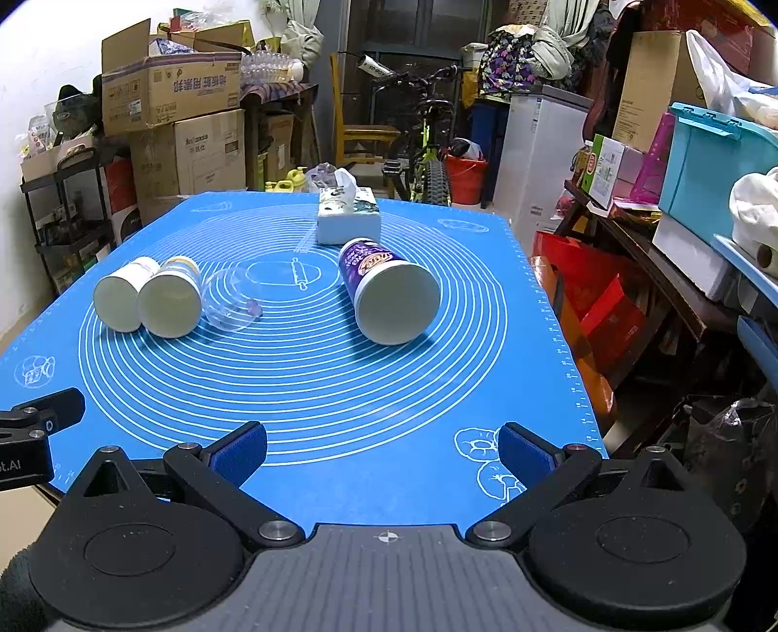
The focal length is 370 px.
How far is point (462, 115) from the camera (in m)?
2.16
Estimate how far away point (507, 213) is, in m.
1.63
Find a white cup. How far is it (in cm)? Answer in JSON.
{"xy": [114, 297], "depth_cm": 29.7}
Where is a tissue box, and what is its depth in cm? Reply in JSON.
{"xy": [339, 224], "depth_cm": 48.3}
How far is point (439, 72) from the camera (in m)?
1.26
